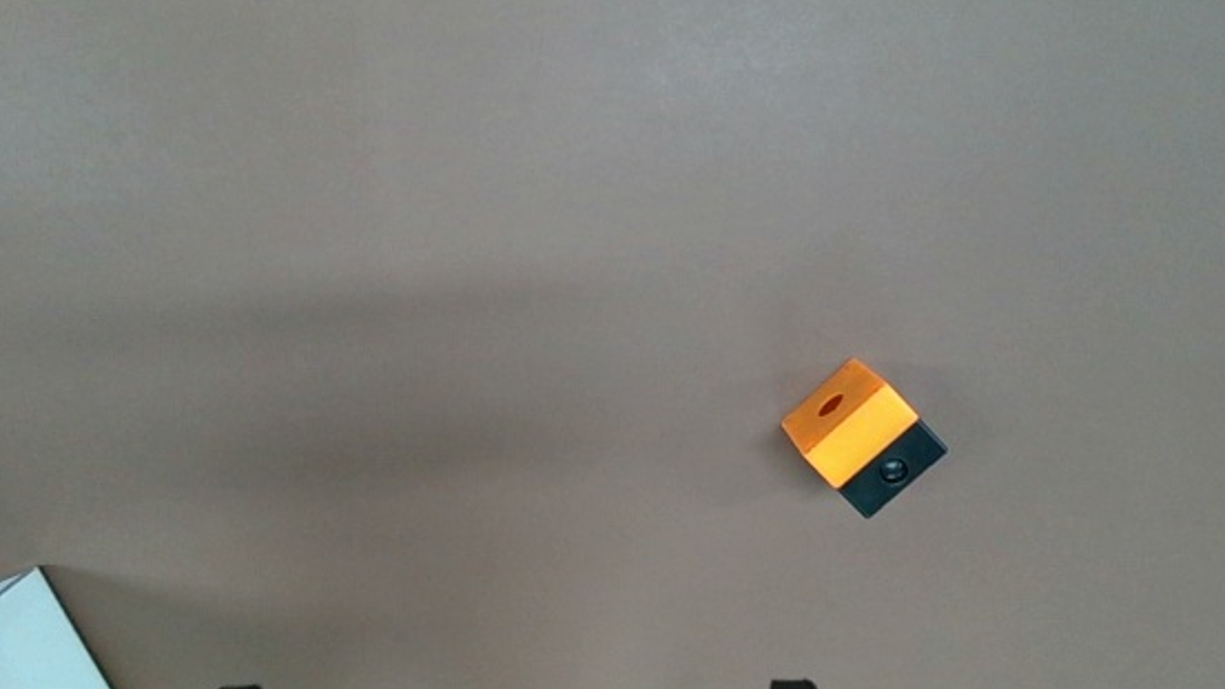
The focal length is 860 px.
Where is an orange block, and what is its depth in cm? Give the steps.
Location: (851, 417)
Edge pixels: (806, 459), (887, 386)
Apparent size = √((887 - 806)² + (459 - 386)²) = 109 px
Physical size ≈ 6.9 cm
Distance from the camera = focal length × physical size / apparent size = 860 × 6.9 / 109 = 54.4 cm
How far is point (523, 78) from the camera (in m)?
0.573
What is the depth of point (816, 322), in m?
0.614
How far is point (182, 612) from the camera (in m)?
0.683
